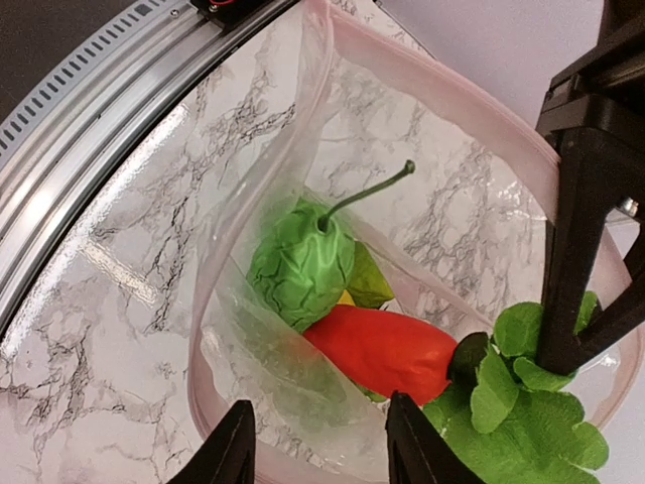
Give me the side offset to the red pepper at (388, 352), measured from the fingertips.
Right by 3.4 cm.
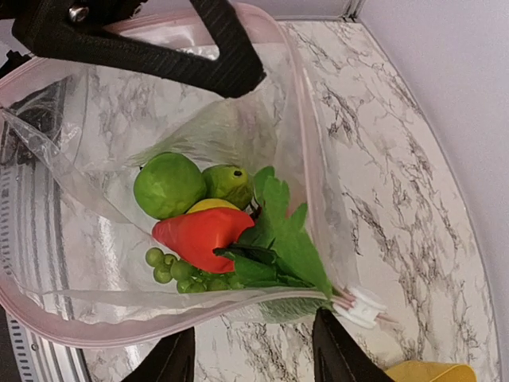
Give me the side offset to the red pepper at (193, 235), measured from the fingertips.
Left by 3.5 cm.
